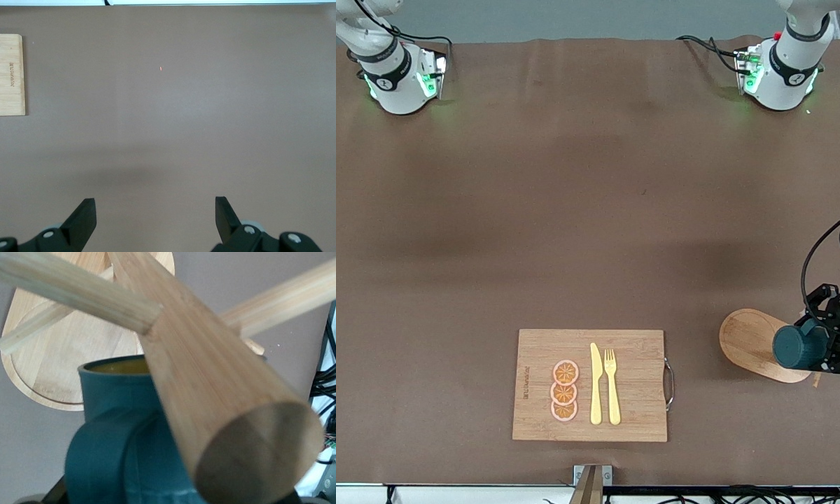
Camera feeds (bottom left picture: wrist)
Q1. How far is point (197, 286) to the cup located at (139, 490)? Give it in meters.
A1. I get 0.267 meters.

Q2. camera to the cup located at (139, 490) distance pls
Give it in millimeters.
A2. Approximately 108 millimeters.

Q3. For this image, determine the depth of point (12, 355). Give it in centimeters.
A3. 32.2 centimeters from the camera.

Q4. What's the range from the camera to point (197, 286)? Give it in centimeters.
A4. 33.5 centimeters.

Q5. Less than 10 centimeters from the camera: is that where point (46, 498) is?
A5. No.

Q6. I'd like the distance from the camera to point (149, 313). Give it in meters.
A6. Its depth is about 0.089 meters.

